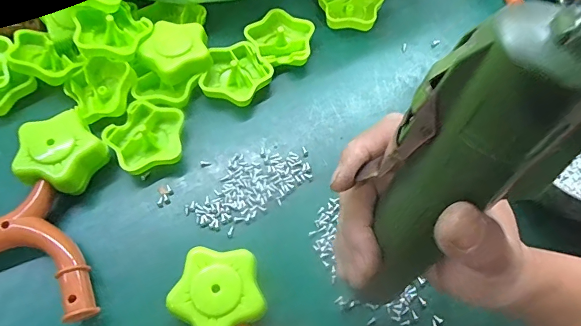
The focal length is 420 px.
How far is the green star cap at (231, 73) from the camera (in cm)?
40.2
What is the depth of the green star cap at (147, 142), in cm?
36.7
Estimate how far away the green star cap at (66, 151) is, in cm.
34.0
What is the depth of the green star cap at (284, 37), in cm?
42.9
